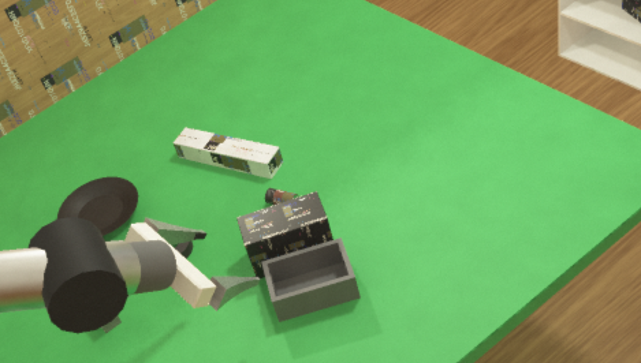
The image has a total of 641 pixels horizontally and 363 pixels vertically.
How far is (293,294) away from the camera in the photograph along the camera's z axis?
1.270 meters

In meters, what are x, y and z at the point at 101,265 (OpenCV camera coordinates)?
(-0.246, 0.094, 0.989)

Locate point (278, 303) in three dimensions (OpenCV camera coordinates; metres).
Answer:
(-0.060, 0.174, 1.272)

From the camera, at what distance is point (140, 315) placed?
1.357 meters

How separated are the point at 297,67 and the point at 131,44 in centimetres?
38.2

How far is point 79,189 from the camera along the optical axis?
61.90 inches

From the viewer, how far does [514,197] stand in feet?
4.560

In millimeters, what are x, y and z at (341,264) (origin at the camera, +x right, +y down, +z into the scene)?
(30, 124, 1354)

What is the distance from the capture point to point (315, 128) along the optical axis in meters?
1.590

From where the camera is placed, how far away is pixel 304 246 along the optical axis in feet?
4.409

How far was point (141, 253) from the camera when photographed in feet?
3.555

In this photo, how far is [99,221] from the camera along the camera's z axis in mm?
1520

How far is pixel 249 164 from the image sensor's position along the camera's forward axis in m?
1.518
